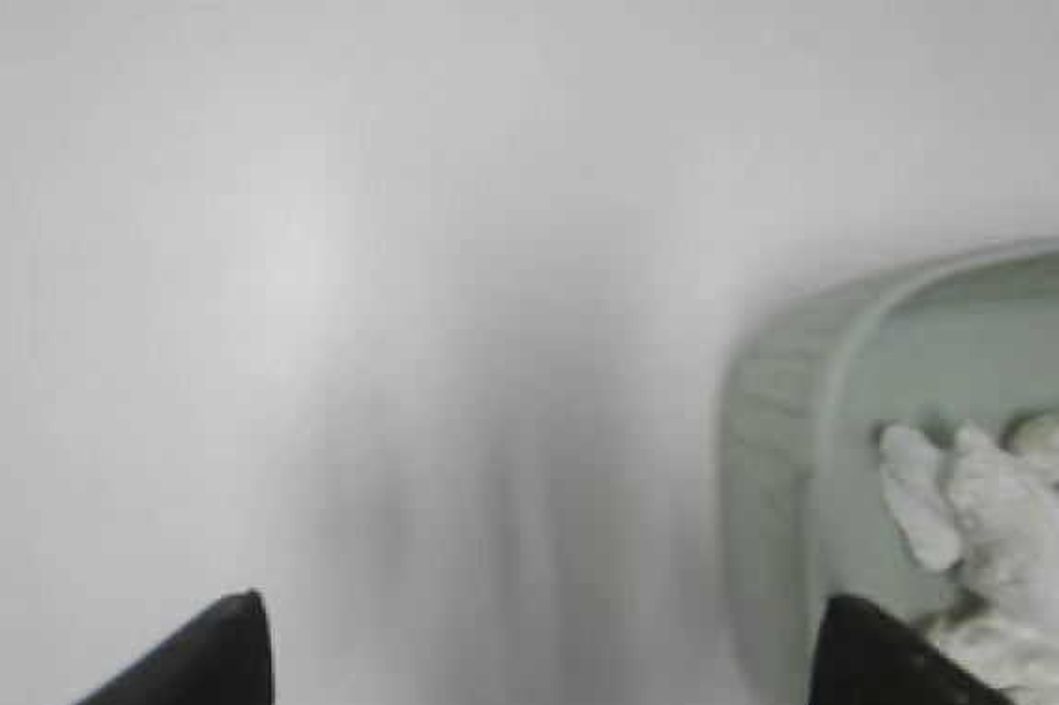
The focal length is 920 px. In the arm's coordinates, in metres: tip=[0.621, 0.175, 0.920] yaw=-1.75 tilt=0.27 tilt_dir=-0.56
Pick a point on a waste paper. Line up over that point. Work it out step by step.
Waste paper: pixel (1026, 545)
Going straight down, the gripper lands at: (478, 466)
Error right in the picture: about 0.148 m
Error up in the picture: about -0.017 m
Picture right, in the arm's axes = (cos(yaw), sin(yaw)) = (cos(-1.75), sin(-1.75)) = (-0.178, -0.984)
Picture up, in the arm's axes = (-sin(yaw), cos(yaw)) = (0.984, -0.178)
Move = error right * picture right + error up * picture up = 0.148 * (-0.178, -0.984) + (-0.017) * (0.984, -0.178) = (-0.043, -0.143) m
Goal = tip + move = (0.621, 0.175) + (-0.043, -0.143) = (0.578, 0.032) m
Distance to move = sqrt((-0.043)^2 + (-0.143)^2) = 0.149 m
Lined up before the move (within 0.02 m)? 0.149 >= 0.02, so no
